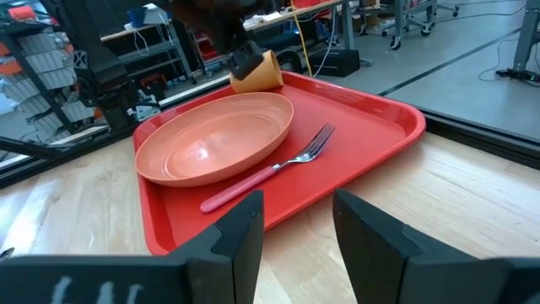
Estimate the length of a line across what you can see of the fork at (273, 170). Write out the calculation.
Actual size: about 19.1 cm
Edge pixels: (209, 212), (332, 133)
Apparent size = sqrt((332 - 209)^2 + (212 - 133)^2) = 146 px
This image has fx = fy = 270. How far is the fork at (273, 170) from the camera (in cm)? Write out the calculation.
Depth = focal length * actual size / apparent size = 270 * 19.1 / 146 = 35.3 cm
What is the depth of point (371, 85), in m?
2.577
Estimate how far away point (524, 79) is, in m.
1.995
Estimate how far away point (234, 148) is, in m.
0.412
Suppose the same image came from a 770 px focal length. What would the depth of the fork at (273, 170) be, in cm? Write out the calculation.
Depth = focal length * actual size / apparent size = 770 * 19.1 / 146 = 100.7 cm
